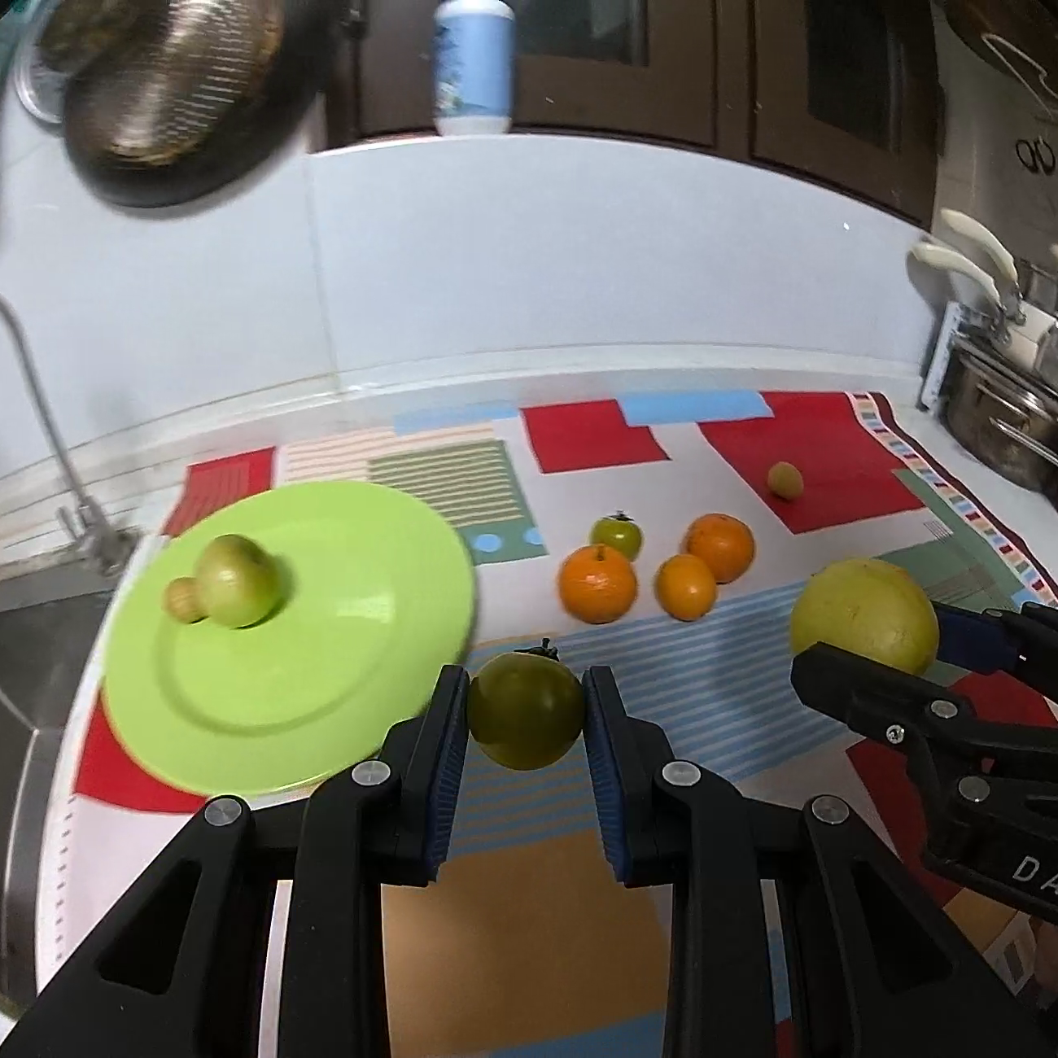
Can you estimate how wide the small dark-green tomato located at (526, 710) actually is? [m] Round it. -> Approximately 0.03 m
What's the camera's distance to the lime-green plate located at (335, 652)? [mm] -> Approximately 237 mm
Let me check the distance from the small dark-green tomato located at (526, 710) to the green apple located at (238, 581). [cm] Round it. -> Approximately 19 cm
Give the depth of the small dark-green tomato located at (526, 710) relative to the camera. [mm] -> Approximately 109 mm
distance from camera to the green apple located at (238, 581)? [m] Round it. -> Approximately 0.22 m
